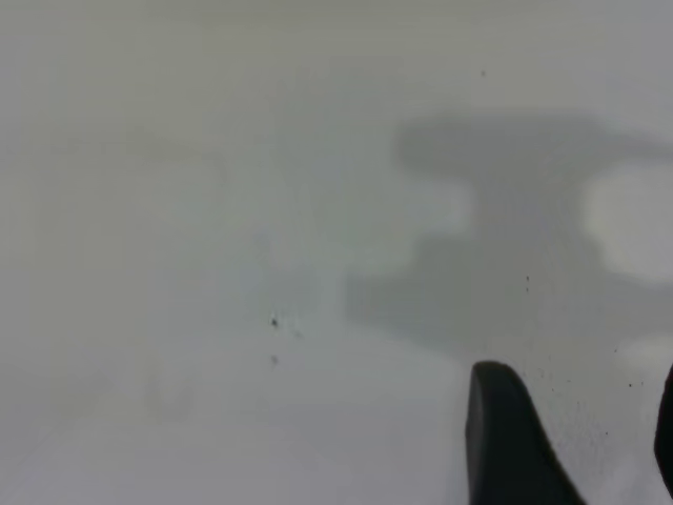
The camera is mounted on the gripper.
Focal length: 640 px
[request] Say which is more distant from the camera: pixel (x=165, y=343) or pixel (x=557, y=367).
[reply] pixel (x=165, y=343)
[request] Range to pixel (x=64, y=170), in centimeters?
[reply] 37.2
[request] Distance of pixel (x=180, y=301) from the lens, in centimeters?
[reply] 36.3
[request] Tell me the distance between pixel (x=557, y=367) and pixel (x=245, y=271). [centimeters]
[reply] 16.8
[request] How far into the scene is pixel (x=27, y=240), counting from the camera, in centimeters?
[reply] 38.4
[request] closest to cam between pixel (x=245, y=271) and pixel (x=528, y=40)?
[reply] pixel (x=528, y=40)
